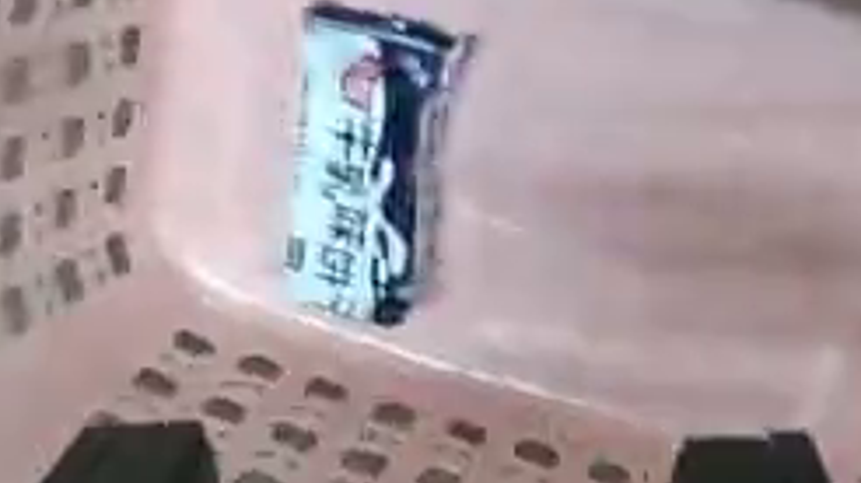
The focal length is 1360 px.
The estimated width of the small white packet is 40 millimetres.
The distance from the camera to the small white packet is 384 millimetres.
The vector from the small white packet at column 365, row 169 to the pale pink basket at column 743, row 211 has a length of 108 millimetres.
